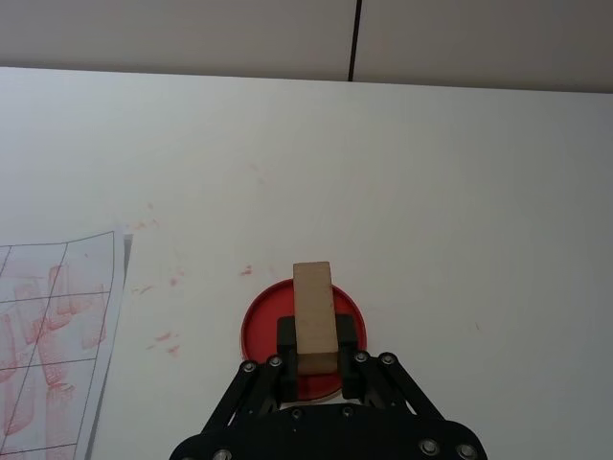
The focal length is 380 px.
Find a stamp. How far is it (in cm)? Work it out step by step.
Pixel: (314, 316)
Opposite edges: (312, 263), (318, 374)
Apparent size = sqrt((318 - 312)**2 + (374 - 263)**2) = 111 px
True size ~ 4.9 cm
Distance = focal length * true size / apparent size = 380 * 4.9 / 111 = 16.8 cm
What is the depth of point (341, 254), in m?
0.244
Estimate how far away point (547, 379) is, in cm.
20.2
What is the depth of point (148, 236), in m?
0.248
